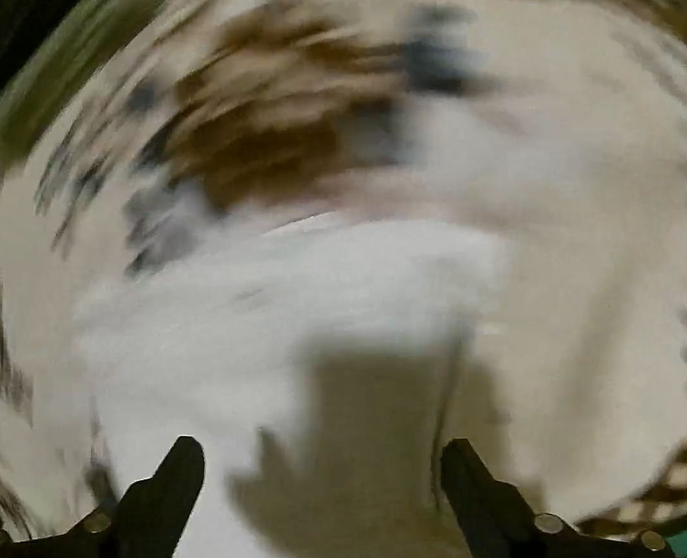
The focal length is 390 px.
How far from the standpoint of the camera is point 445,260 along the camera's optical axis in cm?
17.7

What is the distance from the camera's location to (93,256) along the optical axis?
0.820 ft

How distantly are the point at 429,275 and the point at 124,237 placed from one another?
0.656 ft

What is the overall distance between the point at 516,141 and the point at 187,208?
0.184m

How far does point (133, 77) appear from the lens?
0.239 meters

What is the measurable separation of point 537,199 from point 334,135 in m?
0.104

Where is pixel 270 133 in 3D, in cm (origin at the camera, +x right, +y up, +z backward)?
(-3.9, 8.2, -20.6)

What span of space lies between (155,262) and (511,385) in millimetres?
215

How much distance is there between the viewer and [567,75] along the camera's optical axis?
6.13 inches

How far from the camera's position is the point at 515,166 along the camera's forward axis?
0.536 feet

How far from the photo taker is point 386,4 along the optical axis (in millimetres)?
184

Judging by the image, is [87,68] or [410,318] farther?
[87,68]

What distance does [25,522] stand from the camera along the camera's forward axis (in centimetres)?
31.8

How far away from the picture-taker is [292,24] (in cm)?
20.1

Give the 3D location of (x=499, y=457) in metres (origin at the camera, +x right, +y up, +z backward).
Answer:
(0.078, -0.085, -0.168)

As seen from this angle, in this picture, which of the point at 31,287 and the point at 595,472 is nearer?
the point at 595,472

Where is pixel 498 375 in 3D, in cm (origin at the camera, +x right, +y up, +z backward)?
(7.2, -4.3, -16.9)

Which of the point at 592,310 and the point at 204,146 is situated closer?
the point at 592,310

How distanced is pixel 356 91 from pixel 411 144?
0.141 ft

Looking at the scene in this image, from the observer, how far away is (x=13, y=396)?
298 mm

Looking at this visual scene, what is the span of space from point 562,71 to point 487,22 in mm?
46
